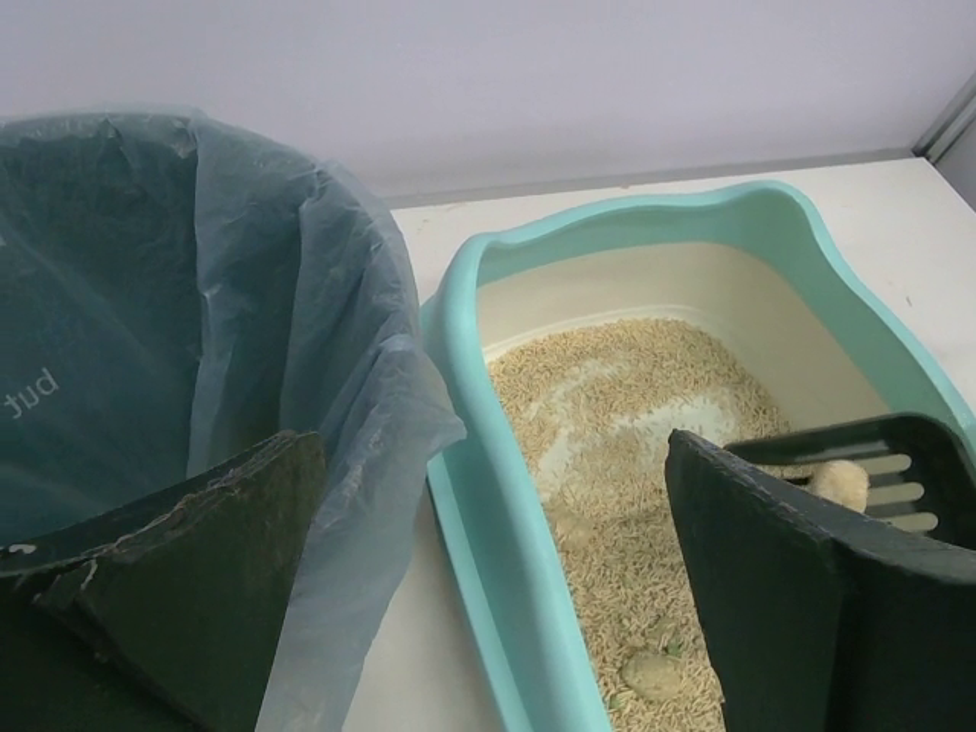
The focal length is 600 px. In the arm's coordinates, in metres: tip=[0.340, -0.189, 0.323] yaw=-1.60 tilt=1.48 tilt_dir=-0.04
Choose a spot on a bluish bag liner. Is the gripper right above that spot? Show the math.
Bluish bag liner: at (208, 296)
Going straight down, the gripper lands at: (444, 651)
Gap right in the image: about -0.122 m
Gap up in the image: about 0.112 m
Image right, in the arm's axes = (cos(yaw), sin(yaw)) = (cos(-1.60), sin(-1.60)) = (-0.029, -1.000)
Image up, in the arm's axes = (-sin(yaw), cos(yaw)) = (1.000, -0.029)
Move = gap right * image right + gap up * image up = -0.122 * (-0.029, -1.000) + 0.112 * (1.000, -0.029) = (0.116, 0.119) m
Target = tip + move = (0.340, -0.189) + (0.116, 0.119) = (0.456, -0.070) m
Distance to move = sqrt(0.116^2 + 0.119^2) = 0.166 m
Lined up (within 0.02 m)? 0.166 >= 0.02, so no
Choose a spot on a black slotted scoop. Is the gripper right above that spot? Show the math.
Black slotted scoop: at (940, 465)
Going straight down, the gripper lands at: (444, 651)
Gap right in the image: about 0.226 m
Gap up in the image: about 0.056 m
Image right, in the arm's axes = (cos(yaw), sin(yaw)) = (cos(-1.60), sin(-1.60)) = (-0.029, -1.000)
Image up, in the arm's axes = (-sin(yaw), cos(yaw)) = (1.000, -0.029)
Move = gap right * image right + gap up * image up = 0.226 * (-0.029, -1.000) + 0.056 * (1.000, -0.029) = (0.049, -0.228) m
Target = tip + move = (0.340, -0.189) + (0.049, -0.228) = (0.389, -0.417) m
Distance to move = sqrt(0.049^2 + (-0.228)^2) = 0.233 m
Lined up (within 0.02 m)? 0.233 >= 0.02, so no
